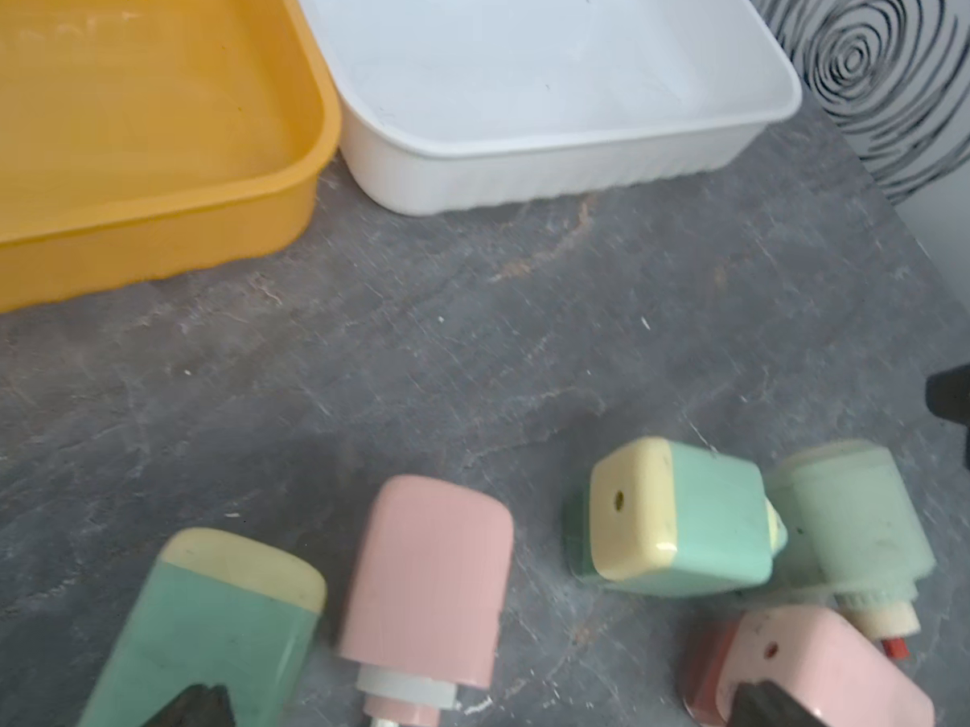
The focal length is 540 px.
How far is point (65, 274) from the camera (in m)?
0.233
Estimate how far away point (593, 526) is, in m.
0.261
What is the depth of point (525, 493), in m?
0.296
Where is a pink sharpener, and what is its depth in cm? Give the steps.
Pixel: (429, 581)
Edges: (345, 614), (496, 644)
Size in pixels = sqrt((496 - 345)**2 + (644 - 614)**2) = 154 px
Real size ~ 5.3 cm
Depth = focal length * real size / size in pixels = 540 * 5.3 / 154 = 18.6 cm
